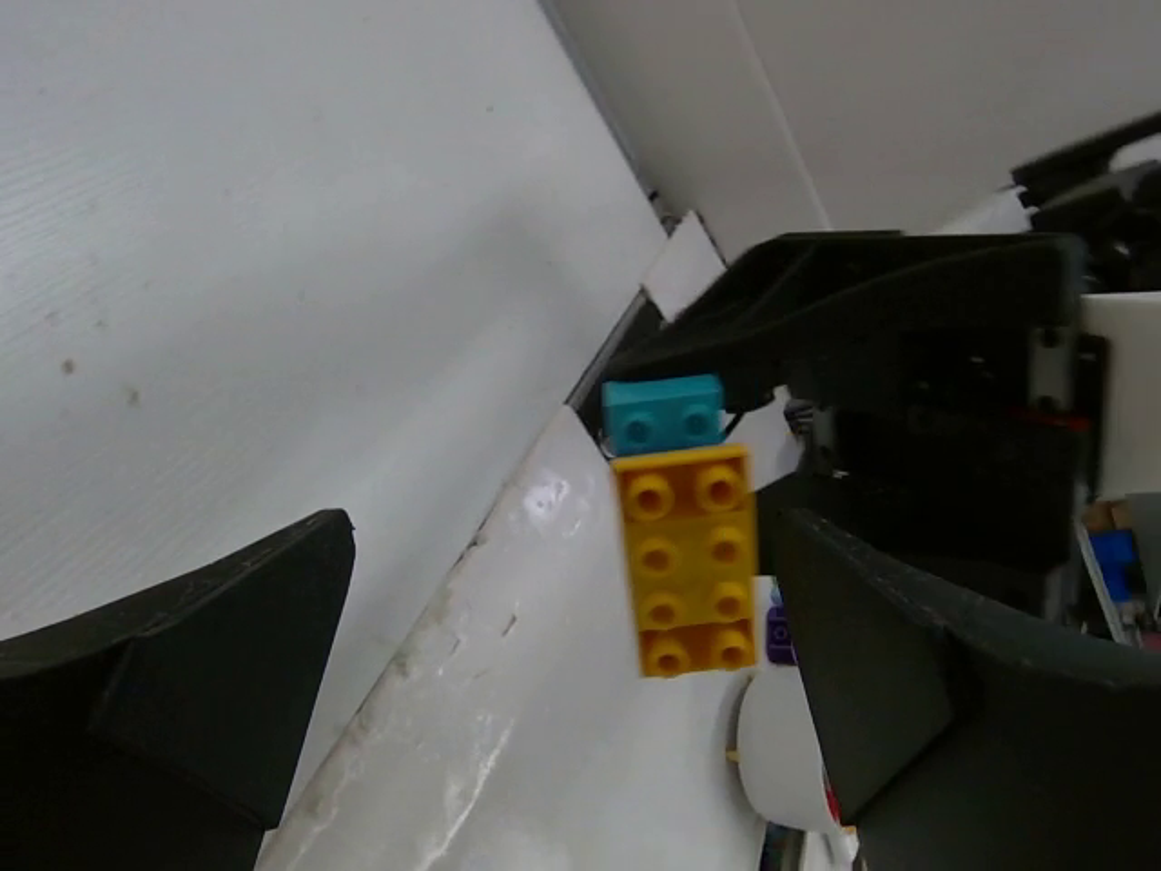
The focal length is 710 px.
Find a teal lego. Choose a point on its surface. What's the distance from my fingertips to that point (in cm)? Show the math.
Where the fingertips would meet: pixel (557, 523), depth ≈ 14.9 cm
Teal lego: pixel (675, 412), depth ≈ 19.6 cm
Forward = object depth - fingertip depth = 19.6 - 14.9 = 4.7 cm
Right of the fingertips ≈ 3.1 cm
Down from the fingertips ≈ -2.5 cm
Total distance = sqrt(forward^2 + right^2 + down^2) = sqrt(4.7^2 + 3.1^2 + (-2.5)^2) = 6.2 cm
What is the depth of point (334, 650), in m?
0.359
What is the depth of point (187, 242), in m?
0.347
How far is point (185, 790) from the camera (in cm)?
9.0
